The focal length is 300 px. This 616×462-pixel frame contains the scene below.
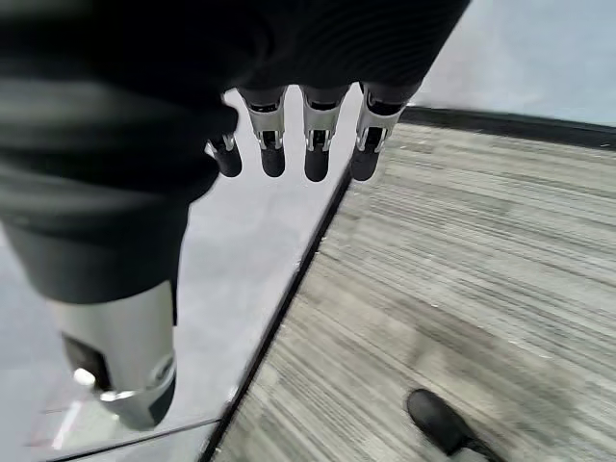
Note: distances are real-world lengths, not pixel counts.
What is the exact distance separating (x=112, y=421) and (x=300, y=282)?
1.565 ft

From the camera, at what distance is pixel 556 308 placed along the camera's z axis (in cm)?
53.8

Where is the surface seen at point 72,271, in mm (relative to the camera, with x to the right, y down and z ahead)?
(-47, 5, 65)

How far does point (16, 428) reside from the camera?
411 mm

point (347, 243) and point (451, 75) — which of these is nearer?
point (451, 75)

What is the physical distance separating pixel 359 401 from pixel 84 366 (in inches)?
27.71

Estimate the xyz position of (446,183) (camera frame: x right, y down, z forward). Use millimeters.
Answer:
(364, -151, 727)

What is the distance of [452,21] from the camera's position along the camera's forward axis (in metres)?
0.08

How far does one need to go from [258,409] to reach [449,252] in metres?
0.60

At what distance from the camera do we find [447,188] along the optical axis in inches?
28.46

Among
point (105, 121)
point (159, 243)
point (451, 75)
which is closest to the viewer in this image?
point (105, 121)

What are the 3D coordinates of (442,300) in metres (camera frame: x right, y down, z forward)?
(0.318, 0.116, 0.651)

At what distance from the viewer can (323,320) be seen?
763 millimetres

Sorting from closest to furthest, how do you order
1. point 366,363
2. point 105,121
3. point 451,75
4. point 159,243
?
point 105,121 → point 159,243 → point 451,75 → point 366,363

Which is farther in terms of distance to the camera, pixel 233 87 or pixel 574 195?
pixel 574 195

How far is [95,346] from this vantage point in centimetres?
7.4

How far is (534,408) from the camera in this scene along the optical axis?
19.96 inches

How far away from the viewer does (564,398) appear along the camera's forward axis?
49.0 centimetres

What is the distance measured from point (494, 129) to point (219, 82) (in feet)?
2.46

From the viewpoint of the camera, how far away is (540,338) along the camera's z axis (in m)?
0.54

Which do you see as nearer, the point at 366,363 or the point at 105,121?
the point at 105,121

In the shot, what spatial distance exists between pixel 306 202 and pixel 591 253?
53.3 centimetres

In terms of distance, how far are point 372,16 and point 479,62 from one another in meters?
0.60
